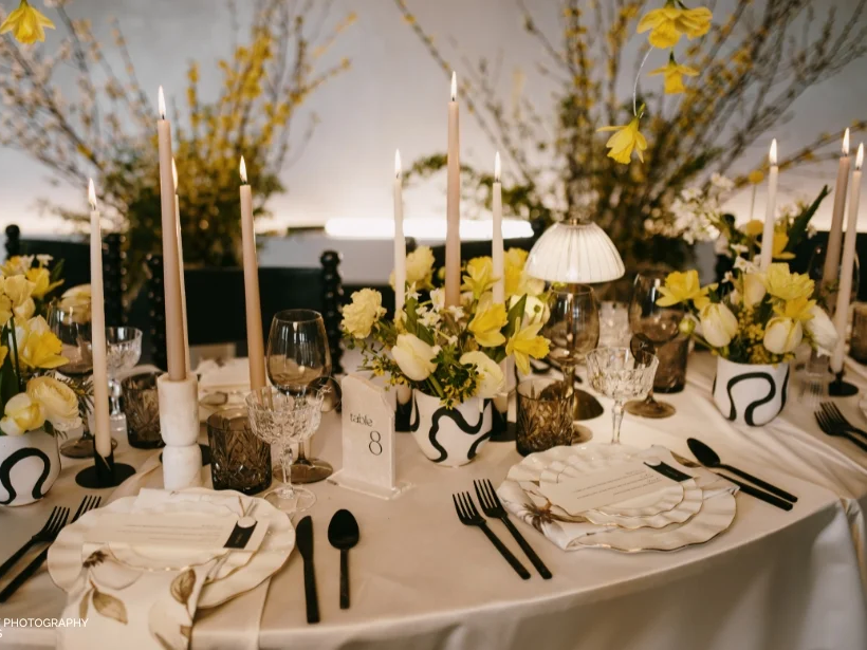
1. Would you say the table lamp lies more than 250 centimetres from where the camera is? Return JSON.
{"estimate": false}
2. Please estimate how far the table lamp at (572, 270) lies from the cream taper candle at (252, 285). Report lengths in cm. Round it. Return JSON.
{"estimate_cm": 47}
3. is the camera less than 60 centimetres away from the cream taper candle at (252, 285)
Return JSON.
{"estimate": false}
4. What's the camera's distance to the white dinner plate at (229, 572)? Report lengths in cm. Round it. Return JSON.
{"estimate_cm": 112}
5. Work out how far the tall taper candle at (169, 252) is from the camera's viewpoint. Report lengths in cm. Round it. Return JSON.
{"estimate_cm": 122}
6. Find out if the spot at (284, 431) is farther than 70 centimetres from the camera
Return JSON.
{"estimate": true}
